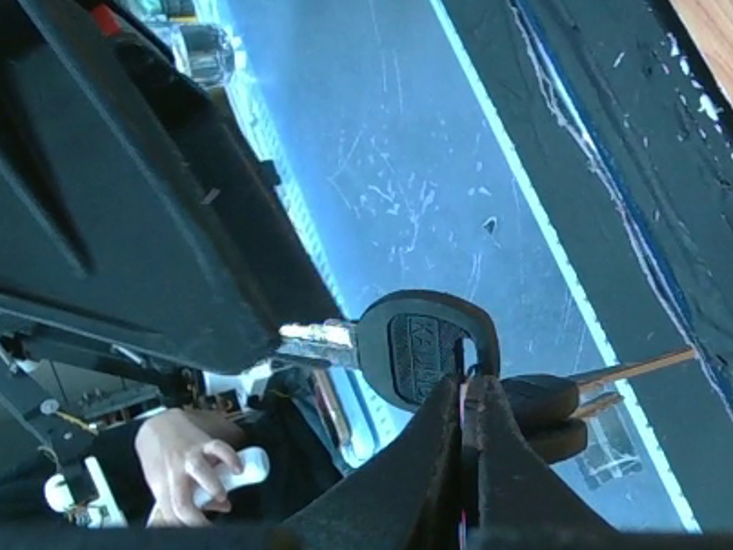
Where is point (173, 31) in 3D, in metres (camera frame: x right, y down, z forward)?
(-0.189, -0.245, 0.837)

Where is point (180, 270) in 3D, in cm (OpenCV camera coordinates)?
(-3.3, -0.1, 15.0)

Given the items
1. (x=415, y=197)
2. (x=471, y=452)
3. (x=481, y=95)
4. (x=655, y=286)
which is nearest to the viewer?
(x=471, y=452)

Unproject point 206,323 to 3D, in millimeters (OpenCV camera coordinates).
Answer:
(-28, 9, 148)

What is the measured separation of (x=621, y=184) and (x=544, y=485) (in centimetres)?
25.6

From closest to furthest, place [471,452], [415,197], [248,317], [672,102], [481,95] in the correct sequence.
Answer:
1. [471,452]
2. [248,317]
3. [672,102]
4. [481,95]
5. [415,197]

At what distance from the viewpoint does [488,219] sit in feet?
1.415

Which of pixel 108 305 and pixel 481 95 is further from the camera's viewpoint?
pixel 481 95

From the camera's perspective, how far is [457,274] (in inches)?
19.05

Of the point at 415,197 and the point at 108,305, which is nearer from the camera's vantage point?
the point at 108,305

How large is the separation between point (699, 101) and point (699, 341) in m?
0.094

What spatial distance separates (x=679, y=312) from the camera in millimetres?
301

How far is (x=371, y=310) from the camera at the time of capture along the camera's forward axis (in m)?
0.153

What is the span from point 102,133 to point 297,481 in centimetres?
89.7

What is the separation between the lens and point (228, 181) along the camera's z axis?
20.9cm

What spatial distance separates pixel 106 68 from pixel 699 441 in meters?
0.264

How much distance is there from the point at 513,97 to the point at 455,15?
6.5cm

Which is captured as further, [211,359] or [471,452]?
[211,359]

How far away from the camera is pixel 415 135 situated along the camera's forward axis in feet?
1.615

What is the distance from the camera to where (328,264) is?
730 mm

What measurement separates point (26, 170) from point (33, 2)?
0.097 ft

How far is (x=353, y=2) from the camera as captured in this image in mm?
531

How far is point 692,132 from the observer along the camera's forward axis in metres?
0.276
